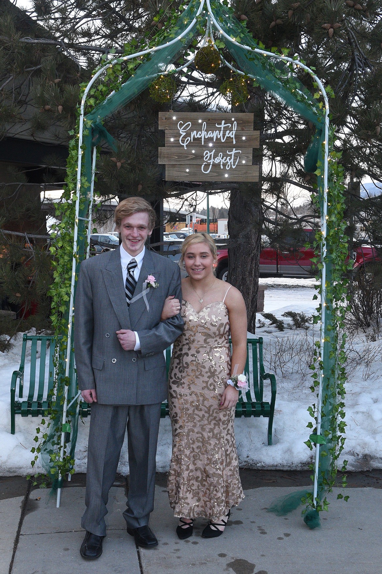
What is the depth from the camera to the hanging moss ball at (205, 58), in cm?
418.4
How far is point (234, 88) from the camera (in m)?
4.207
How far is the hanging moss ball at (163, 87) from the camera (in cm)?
417.2
